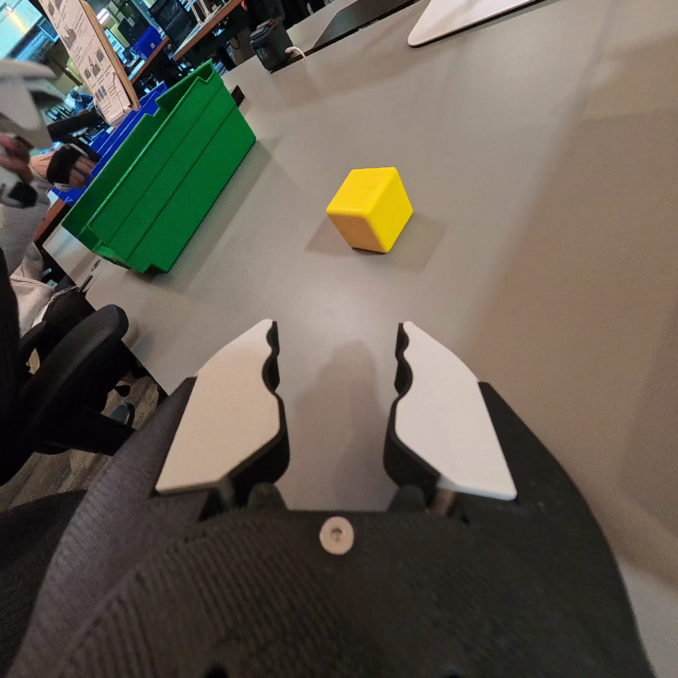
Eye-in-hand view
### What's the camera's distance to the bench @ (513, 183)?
approx. 18.7cm

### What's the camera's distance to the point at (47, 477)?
approx. 190.0cm

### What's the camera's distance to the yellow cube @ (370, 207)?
approx. 18.5cm

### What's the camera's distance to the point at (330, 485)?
approx. 16.4cm

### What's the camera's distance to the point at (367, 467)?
approx. 15.9cm

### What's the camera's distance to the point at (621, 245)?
approx. 14.1cm

